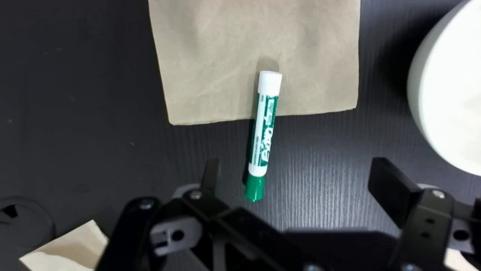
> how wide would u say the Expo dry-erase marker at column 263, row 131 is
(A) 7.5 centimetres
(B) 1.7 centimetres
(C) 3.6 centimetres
(B) 1.7 centimetres
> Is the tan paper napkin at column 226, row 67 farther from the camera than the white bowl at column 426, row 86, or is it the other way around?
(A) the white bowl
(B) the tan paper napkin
(B) the tan paper napkin
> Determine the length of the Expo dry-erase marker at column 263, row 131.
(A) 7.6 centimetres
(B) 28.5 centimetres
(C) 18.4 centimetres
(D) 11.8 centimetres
(D) 11.8 centimetres
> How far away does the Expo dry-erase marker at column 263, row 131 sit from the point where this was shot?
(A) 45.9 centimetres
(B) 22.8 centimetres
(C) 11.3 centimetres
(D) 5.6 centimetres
(B) 22.8 centimetres
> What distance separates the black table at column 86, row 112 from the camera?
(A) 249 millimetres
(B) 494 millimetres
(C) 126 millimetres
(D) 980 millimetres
(A) 249 millimetres
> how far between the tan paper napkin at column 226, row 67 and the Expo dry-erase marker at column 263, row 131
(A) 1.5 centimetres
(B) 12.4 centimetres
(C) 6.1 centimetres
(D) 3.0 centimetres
(C) 6.1 centimetres
